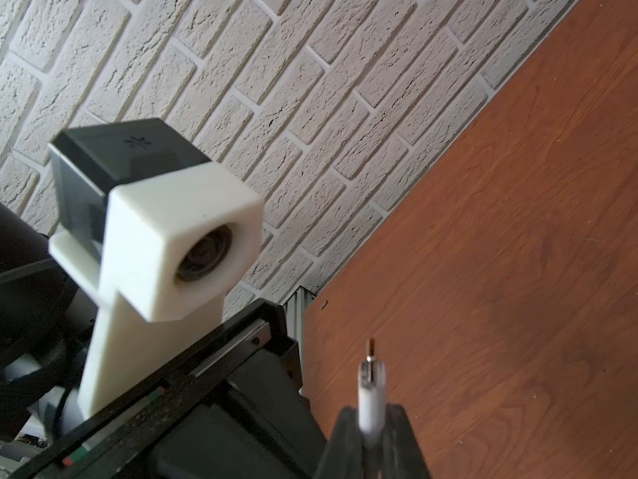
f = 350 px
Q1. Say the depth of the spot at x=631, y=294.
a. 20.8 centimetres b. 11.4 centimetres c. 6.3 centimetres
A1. a. 20.8 centimetres

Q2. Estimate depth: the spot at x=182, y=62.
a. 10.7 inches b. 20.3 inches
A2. b. 20.3 inches

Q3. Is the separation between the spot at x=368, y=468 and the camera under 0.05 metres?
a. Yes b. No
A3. b. No

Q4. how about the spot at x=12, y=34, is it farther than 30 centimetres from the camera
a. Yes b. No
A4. a. Yes

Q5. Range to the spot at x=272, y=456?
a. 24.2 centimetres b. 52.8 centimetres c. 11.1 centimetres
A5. c. 11.1 centimetres

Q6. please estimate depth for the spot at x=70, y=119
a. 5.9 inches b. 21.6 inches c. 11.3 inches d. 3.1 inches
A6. b. 21.6 inches

